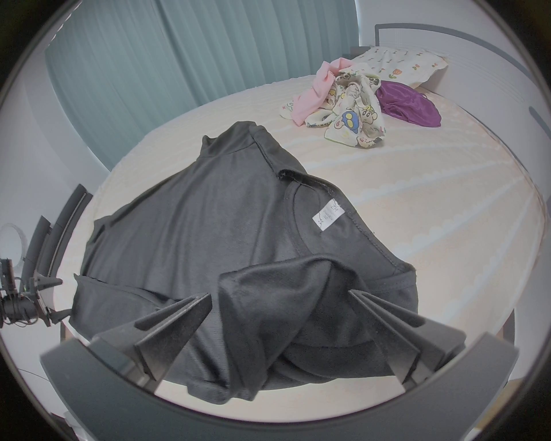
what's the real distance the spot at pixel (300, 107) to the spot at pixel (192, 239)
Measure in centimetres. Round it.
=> 33 cm.
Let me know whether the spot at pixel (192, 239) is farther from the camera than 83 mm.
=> Yes.
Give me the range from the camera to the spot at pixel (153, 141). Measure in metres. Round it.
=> 0.63 m.
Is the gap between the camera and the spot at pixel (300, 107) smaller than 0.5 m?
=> Yes.
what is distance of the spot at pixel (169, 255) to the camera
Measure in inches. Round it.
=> 7 in.
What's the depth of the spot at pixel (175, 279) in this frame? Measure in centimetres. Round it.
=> 14 cm.
